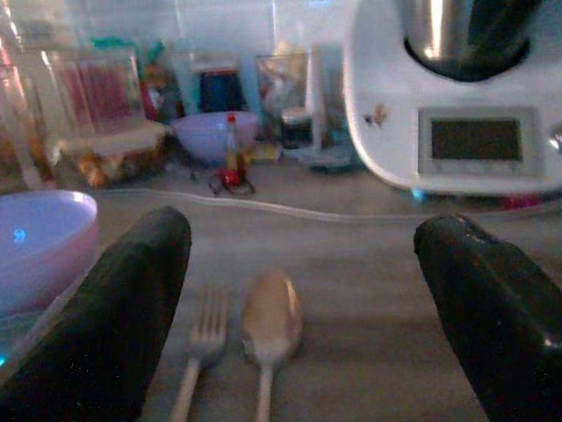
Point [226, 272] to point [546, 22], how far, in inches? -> 17.5
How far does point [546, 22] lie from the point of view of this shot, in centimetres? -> 39.9
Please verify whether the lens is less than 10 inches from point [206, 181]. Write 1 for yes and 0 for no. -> 0
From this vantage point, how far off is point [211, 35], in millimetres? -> 638
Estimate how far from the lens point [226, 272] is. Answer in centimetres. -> 28.9
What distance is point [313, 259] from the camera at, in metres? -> 0.301
